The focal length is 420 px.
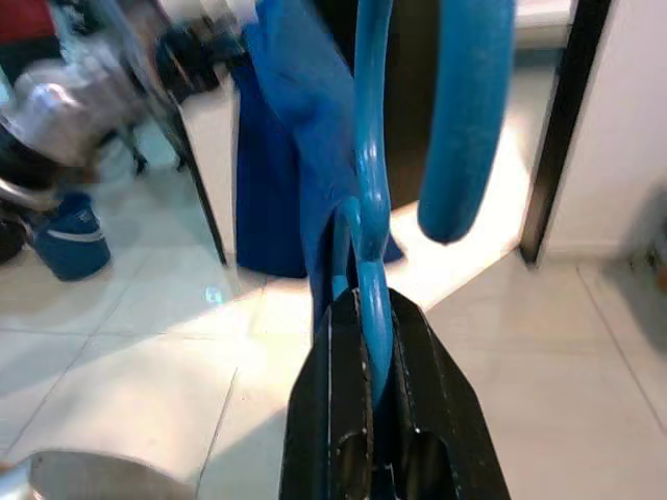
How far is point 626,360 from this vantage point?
1.020 m

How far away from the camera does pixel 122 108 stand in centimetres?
32.0

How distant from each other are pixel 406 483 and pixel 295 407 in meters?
0.022

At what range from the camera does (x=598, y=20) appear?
93.2 cm

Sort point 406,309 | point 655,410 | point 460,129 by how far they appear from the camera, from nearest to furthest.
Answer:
point 460,129 → point 406,309 → point 655,410

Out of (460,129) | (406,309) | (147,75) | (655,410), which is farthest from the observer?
(655,410)

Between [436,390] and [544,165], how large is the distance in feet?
3.789

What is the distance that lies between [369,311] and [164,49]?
28.7 centimetres

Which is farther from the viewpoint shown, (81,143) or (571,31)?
(571,31)

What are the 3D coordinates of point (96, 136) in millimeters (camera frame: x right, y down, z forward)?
(-190, -85, 332)

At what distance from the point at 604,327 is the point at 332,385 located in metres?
1.271

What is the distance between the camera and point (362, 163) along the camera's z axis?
0.307ft

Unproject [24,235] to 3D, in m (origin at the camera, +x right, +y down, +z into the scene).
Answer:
(-0.257, -0.006, 0.345)

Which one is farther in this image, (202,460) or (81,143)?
(202,460)

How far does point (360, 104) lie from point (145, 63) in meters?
0.262

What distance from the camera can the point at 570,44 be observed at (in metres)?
0.955

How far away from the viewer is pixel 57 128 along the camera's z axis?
313 mm

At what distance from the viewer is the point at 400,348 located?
0.076 meters

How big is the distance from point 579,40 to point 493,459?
114.6 centimetres

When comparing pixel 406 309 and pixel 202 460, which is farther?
pixel 202 460

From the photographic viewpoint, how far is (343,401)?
0.217 feet

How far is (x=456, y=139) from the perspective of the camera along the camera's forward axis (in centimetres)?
6.2

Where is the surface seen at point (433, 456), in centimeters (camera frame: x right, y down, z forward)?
(1.5, 3.2, 6.2)
